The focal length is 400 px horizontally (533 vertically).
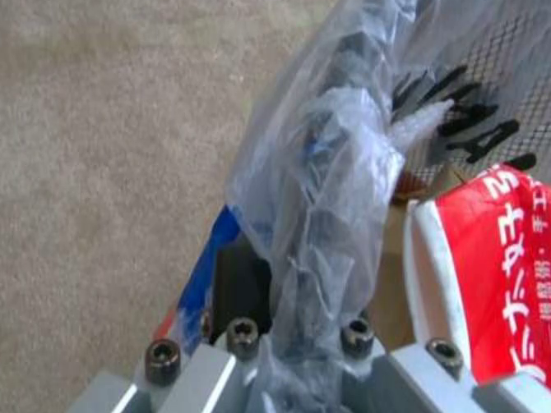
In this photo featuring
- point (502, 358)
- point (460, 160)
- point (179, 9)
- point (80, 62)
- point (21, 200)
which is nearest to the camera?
point (502, 358)

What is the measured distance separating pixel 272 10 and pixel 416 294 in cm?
78.6

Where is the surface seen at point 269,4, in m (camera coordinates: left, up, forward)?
(0.014, 0.309, 0.846)

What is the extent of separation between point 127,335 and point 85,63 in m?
0.330

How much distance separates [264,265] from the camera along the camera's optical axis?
0.115 meters

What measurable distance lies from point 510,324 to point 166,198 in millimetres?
455

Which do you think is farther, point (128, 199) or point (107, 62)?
point (107, 62)

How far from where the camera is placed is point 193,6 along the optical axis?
0.749 m

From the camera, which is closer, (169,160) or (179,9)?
(169,160)

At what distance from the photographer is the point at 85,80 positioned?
1.875 ft

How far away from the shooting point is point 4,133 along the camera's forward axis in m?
0.483

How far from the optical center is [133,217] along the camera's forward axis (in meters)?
0.505

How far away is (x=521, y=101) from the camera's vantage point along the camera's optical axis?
174mm

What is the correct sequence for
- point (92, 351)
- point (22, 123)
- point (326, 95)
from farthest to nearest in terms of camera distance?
point (22, 123) > point (92, 351) > point (326, 95)

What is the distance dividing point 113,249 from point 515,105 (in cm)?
42.3

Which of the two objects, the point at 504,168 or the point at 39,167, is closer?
the point at 504,168

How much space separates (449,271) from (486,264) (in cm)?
2.3

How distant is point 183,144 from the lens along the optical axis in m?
0.592

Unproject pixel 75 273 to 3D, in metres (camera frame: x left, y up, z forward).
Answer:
(0.230, -0.057, 0.442)

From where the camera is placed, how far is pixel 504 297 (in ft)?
0.472

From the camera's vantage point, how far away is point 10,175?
0.462 m

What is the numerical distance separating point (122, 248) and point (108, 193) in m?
0.063

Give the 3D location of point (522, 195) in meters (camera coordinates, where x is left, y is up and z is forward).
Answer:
(-0.082, 0.003, 0.144)
